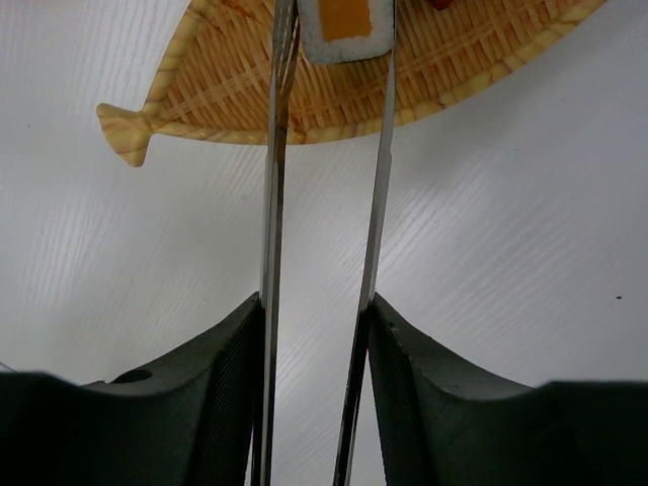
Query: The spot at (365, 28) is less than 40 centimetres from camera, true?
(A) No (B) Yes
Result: (B) Yes
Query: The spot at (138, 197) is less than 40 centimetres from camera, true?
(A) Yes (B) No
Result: (A) Yes
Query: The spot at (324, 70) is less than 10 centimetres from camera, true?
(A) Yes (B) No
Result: (B) No
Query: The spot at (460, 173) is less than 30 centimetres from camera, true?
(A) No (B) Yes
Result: (B) Yes
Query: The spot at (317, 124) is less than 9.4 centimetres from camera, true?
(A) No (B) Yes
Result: (A) No
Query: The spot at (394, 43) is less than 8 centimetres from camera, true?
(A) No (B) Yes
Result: (A) No
